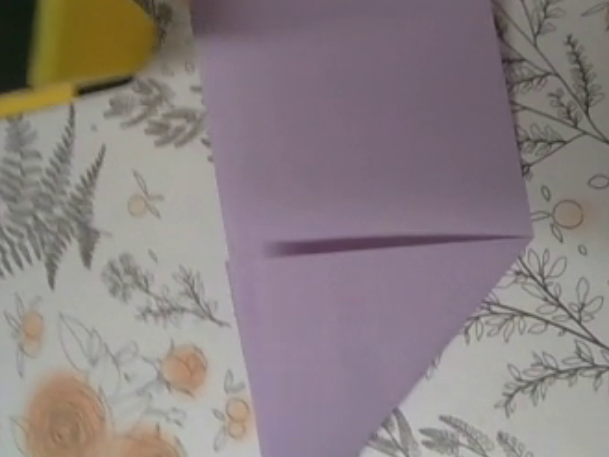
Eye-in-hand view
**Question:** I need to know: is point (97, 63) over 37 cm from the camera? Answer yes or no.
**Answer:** no

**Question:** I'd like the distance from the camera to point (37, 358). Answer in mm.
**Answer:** roughly 298 mm

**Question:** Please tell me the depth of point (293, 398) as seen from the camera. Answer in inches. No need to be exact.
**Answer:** roughly 10 in

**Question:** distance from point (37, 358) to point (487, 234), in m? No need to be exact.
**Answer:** roughly 0.18 m

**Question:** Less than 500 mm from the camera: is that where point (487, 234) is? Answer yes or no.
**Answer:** yes

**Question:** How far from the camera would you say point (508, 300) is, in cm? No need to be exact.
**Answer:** roughly 23 cm

